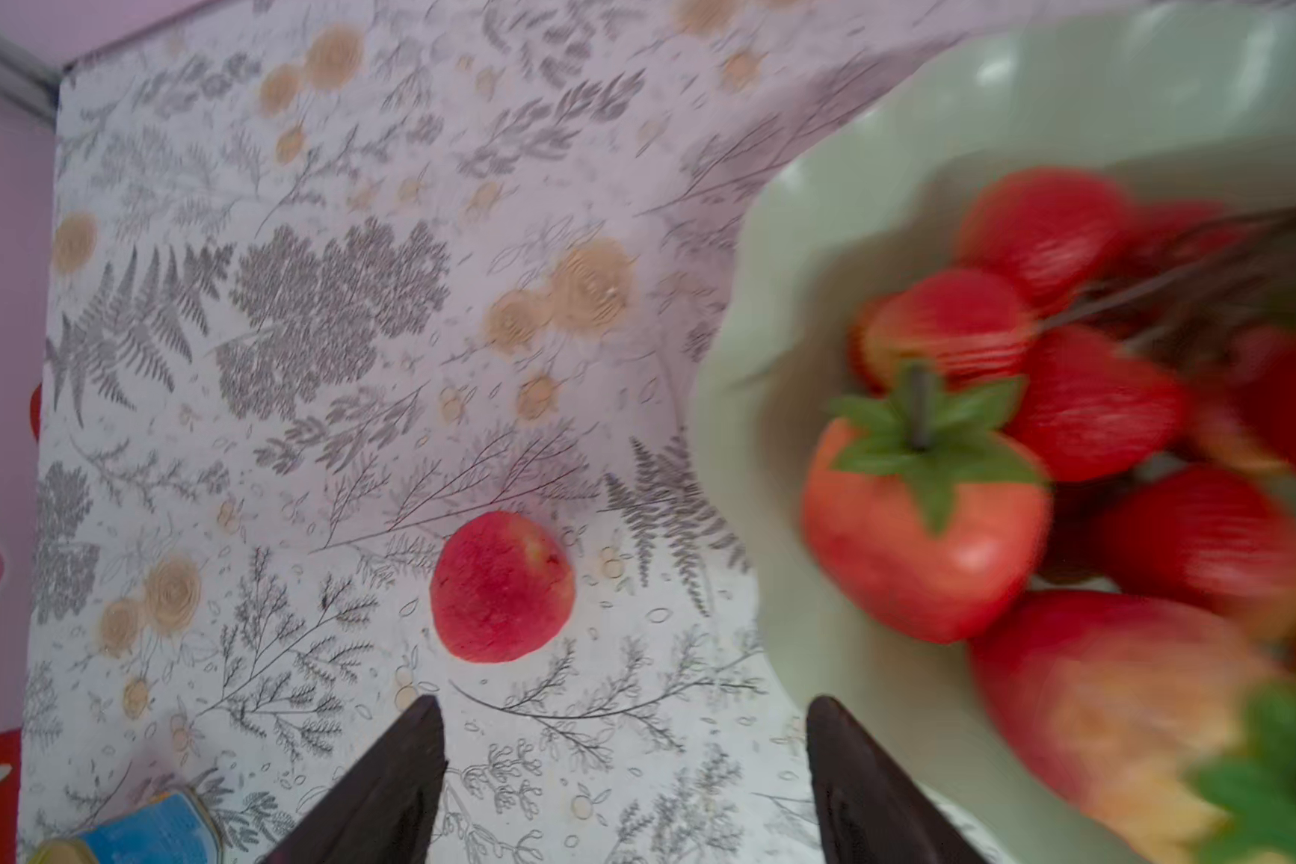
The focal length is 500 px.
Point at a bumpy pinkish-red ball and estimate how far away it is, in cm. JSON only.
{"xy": [502, 586], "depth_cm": 18.2}
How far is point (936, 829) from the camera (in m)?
0.067
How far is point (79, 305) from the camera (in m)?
0.324
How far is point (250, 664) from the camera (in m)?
0.260
